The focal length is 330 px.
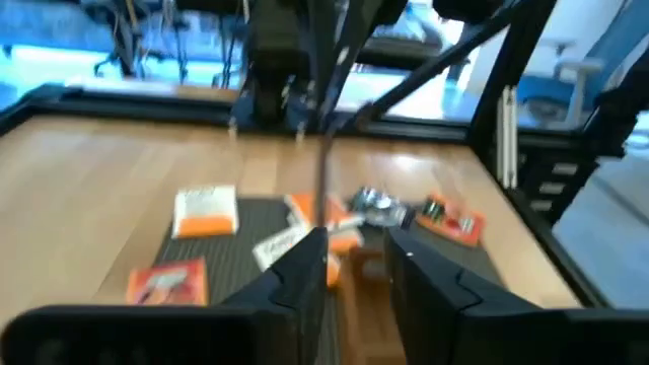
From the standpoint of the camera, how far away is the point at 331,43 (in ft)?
0.516

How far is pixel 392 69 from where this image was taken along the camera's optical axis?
0.847 meters

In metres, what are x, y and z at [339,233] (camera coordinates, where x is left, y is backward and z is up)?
(-0.013, -0.369, -0.053)

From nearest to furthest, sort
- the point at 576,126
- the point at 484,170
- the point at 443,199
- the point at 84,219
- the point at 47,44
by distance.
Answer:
the point at 84,219 < the point at 443,199 < the point at 484,170 < the point at 576,126 < the point at 47,44

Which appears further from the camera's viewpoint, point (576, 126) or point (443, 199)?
point (576, 126)

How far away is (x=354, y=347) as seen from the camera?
226 millimetres

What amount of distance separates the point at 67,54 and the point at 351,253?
3766mm

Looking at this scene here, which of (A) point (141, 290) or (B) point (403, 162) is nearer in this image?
(A) point (141, 290)

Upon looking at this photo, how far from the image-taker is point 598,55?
83.58 inches

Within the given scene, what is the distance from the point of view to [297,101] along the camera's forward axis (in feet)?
1.916

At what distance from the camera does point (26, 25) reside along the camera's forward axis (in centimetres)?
272.8

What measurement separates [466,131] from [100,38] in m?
3.306

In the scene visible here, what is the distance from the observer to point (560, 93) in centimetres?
218.1

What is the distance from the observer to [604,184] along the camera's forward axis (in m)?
2.308

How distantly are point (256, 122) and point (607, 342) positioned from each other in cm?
52.9

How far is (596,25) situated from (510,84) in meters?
2.760

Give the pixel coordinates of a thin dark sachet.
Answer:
(325, 193)

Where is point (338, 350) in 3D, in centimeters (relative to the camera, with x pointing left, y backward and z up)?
(-0.9, -27.0, -13.5)
